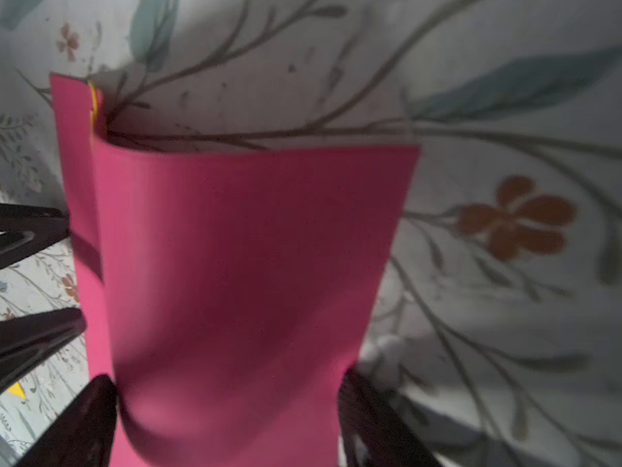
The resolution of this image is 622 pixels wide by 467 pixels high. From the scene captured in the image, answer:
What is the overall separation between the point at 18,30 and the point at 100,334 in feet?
0.376

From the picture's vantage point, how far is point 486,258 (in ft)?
0.256

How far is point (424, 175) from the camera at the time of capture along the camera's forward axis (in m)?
0.075

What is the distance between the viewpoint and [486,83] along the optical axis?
6.6 centimetres

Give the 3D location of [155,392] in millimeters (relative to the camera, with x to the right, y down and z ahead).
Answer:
(-39, 37, 83)

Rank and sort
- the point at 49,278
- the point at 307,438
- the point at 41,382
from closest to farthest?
the point at 307,438, the point at 49,278, the point at 41,382

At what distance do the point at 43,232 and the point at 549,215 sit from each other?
15.6 cm

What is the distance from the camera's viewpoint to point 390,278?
87 millimetres

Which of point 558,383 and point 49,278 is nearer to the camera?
point 558,383

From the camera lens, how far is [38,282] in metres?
0.153

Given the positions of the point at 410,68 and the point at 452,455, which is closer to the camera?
the point at 410,68

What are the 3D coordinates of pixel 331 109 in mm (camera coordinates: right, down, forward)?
(4, -25, 75)

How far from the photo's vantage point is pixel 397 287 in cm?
8.7

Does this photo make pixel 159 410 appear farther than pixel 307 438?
No

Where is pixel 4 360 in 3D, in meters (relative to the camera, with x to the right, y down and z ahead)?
(-0.101, 0.040, 0.100)

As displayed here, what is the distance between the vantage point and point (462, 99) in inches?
2.68

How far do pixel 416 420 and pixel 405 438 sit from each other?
0.022m

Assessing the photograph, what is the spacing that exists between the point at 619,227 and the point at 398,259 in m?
0.034

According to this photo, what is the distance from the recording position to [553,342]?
0.265 feet

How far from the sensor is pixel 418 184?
7.6 centimetres

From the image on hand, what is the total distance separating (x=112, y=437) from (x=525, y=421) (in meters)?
0.098

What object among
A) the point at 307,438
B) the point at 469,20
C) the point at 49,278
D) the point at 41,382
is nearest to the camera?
the point at 469,20

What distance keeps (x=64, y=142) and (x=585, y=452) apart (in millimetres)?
158
